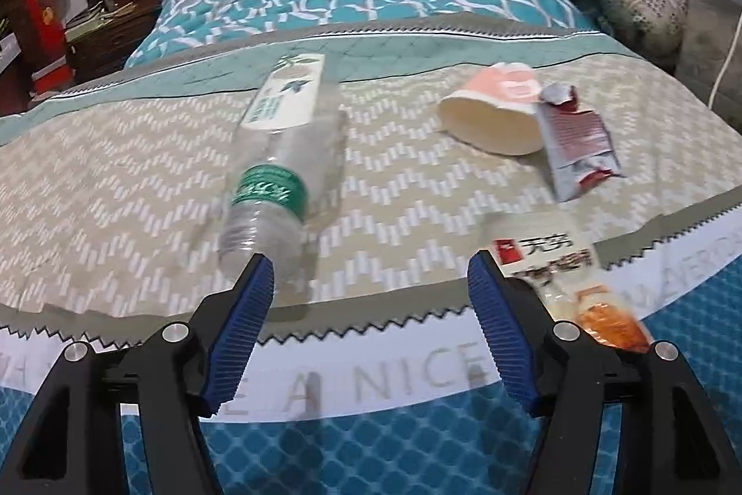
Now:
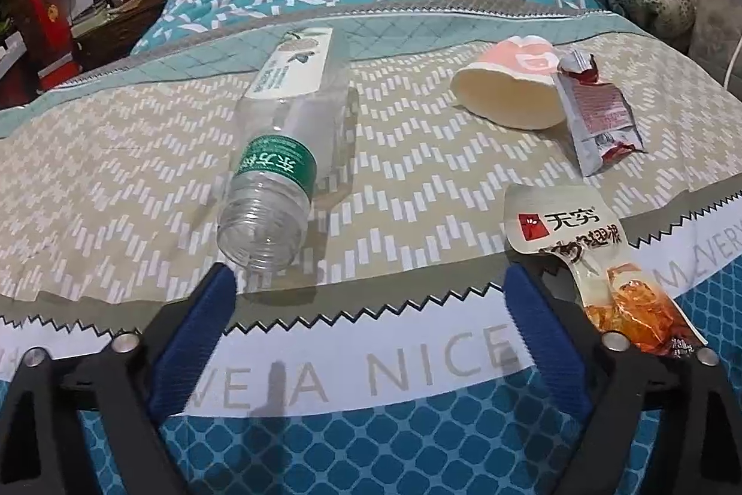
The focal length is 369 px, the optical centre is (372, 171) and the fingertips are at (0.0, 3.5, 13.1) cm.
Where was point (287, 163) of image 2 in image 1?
[281, 192]
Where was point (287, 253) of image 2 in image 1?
[281, 275]
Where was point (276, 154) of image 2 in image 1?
[271, 184]
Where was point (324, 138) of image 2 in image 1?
[315, 164]
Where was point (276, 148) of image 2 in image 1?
[271, 178]
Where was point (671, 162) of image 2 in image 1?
[648, 186]
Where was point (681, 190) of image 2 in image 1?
[655, 214]
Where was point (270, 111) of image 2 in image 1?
[265, 141]
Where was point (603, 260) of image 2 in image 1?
[573, 284]
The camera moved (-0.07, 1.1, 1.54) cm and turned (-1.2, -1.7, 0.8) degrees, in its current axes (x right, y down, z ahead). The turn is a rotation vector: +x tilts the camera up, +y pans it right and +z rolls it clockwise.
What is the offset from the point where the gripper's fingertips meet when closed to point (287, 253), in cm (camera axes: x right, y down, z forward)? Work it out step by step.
Match in image 1: (281, 275)
Lens distortion: too large to triangulate
Estimated depth ≈ 15.0 cm
Right of the camera ≈ -3.6 cm
Down from the camera ≈ 3.5 cm
Offset = (right, down, depth) - fingertips = (-3.6, 3.5, 15.0) - (0.0, 3.5, 13.1) = (-3.6, 0.0, 1.9) cm
Between the fingers? no
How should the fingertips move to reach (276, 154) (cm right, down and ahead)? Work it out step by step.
Match in image 1: (271, 184)
Lens distortion: small
Without the rotation = (271, 184) rotated by (1.2, 1.7, -0.8) degrees = (283, 178)
Shift in y = 178 - 154 = 24 px
Pixels from centre = 178 - 171 = 7 px
Depth = (focal length * move down - pixels from centre * move ahead) / shift = (369 * 1.1 - 7 * 1.54) / 24 = (405.9 - 10.78) / 24 = 395.12 / 24 = 16.5 cm
Right of the camera = (x - centre x) * depth / focal length = (276 - 372) * 16.5 / 369 = -4.3 cm
Down from the camera = (y - centre y) * depth / focal length = (154 - 171) * 16.5 / 369 = -0.8 cm
Offset = (right, down, depth) - fingertips = (-4.3, -0.8, 16.5) - (0.0, 3.5, 13.1) = (-4.3, -4.3, 3.4) cm
Between the fingers? no
